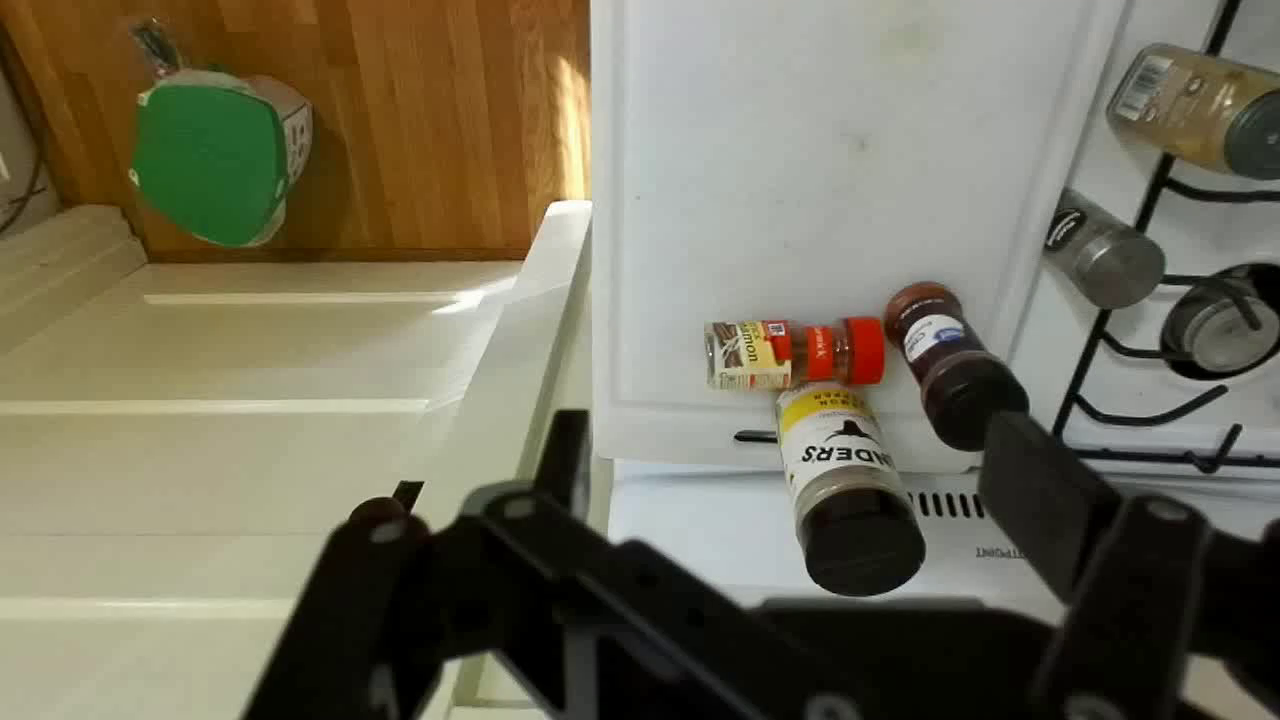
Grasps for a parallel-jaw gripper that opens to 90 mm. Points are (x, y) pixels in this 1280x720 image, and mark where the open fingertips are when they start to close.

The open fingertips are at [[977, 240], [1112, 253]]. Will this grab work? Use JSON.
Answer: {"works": false, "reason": "finger_hits_object"}

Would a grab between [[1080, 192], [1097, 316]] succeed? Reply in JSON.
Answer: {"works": true}

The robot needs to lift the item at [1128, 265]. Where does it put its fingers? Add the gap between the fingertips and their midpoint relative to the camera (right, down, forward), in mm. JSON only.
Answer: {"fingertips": [[1054, 292], [1146, 211]], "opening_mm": 65, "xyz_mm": [275, -66, 446]}

